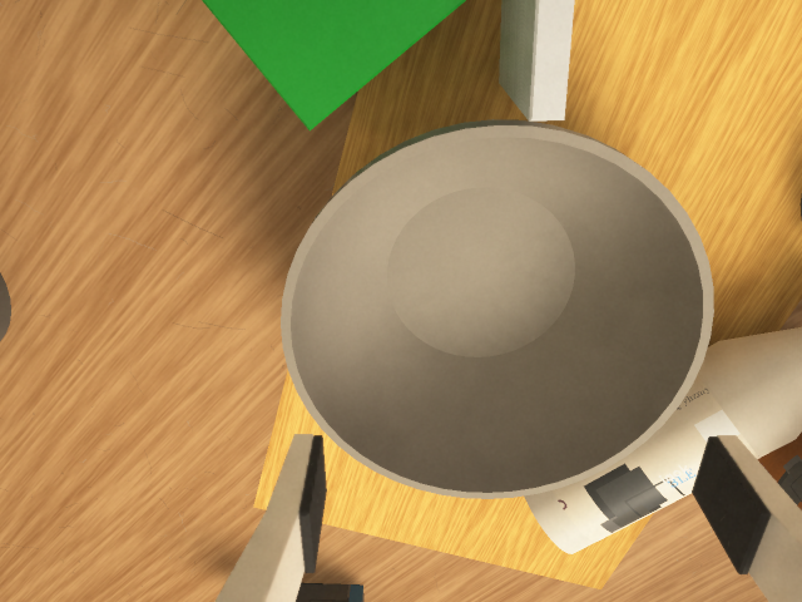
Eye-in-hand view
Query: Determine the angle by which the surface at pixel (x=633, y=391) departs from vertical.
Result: 16 deg
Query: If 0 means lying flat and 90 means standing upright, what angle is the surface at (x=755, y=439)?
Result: 1 deg
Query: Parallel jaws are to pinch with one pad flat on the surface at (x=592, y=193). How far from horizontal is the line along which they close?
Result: 44 deg
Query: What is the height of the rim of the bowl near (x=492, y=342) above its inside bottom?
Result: 60 millimeters
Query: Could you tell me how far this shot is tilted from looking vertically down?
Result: 27 deg
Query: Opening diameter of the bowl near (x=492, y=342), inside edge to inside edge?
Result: 163 millimeters
